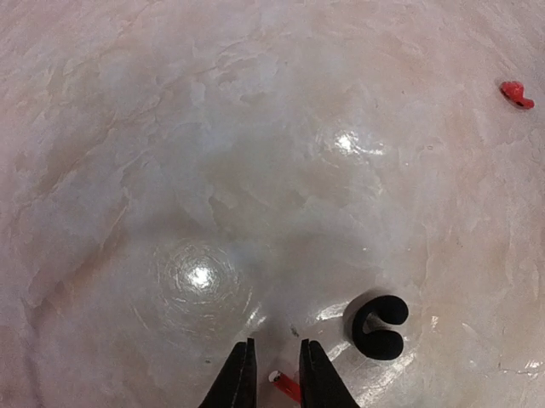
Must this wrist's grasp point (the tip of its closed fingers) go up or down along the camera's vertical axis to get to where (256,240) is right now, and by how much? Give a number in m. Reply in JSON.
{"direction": "up", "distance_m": 0.036}

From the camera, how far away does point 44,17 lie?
151 millimetres

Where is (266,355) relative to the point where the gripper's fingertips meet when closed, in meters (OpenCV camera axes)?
(-0.004, 0.009, 0.015)

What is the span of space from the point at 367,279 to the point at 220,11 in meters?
0.166

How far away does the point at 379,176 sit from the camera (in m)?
0.130

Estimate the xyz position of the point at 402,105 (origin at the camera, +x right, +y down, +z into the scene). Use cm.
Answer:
(6.7, -5.1, 14.1)

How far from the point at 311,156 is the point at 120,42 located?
131mm

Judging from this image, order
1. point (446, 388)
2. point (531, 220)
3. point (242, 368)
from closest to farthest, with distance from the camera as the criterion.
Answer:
point (242, 368) → point (446, 388) → point (531, 220)

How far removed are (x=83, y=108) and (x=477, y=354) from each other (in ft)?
0.782

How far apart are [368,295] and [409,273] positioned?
0.022m

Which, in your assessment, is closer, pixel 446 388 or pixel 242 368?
pixel 242 368

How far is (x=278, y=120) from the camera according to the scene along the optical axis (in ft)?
0.441

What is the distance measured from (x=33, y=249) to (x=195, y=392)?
0.102 m

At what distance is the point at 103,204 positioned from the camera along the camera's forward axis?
0.121m

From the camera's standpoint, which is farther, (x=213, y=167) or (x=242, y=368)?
(x=213, y=167)

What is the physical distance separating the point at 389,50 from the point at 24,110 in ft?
0.724

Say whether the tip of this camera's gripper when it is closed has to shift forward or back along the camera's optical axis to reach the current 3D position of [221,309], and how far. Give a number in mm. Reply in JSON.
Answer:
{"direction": "forward", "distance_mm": 19}

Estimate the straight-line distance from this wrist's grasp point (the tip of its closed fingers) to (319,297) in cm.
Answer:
3.1

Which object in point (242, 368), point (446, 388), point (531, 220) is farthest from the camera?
point (531, 220)

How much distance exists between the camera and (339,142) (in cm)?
13.3

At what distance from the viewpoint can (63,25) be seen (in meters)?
0.148

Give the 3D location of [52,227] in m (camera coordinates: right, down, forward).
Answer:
(-0.106, 0.011, 0.117)

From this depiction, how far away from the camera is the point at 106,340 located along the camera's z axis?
0.107 m

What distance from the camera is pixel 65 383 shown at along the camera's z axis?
0.099 meters

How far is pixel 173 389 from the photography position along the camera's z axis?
4.08 inches

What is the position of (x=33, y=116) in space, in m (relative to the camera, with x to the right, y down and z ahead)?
(-0.139, -0.051, 0.130)
